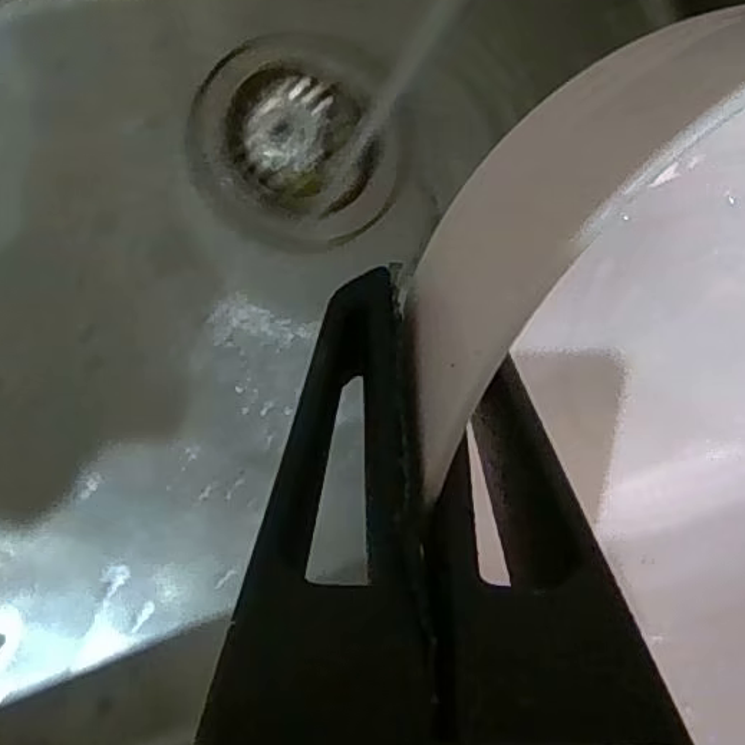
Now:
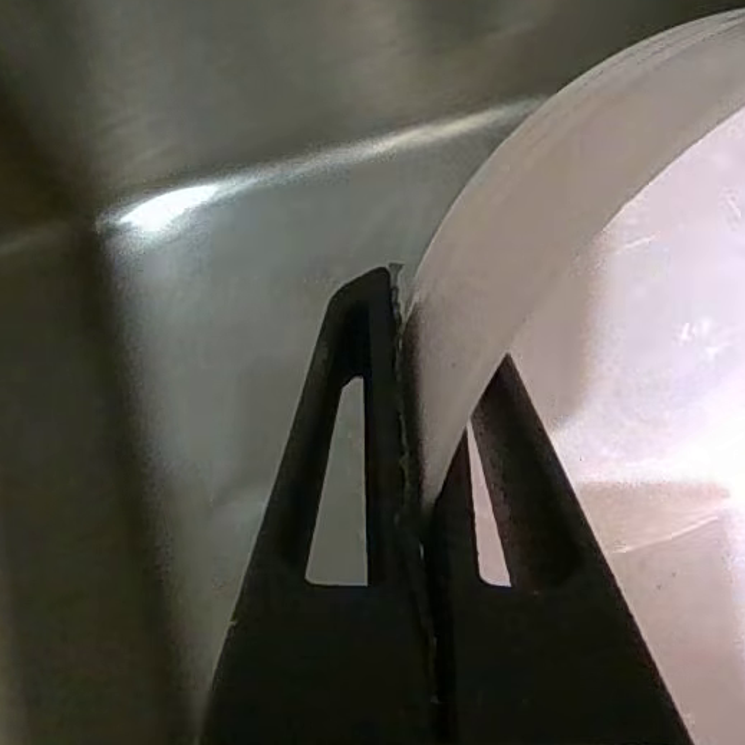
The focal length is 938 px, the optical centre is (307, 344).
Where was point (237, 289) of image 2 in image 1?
out of view
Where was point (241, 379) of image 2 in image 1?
out of view
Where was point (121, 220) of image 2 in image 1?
out of view
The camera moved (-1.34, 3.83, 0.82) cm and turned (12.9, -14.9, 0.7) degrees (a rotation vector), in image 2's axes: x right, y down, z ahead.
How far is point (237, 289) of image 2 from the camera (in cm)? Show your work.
Same point in image 1: out of view, so can't triangulate
Estimated depth ~ 47.9 cm
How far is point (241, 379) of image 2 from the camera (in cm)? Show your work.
Same point in image 1: out of view, so can't triangulate
Estimated depth ~ 46.2 cm
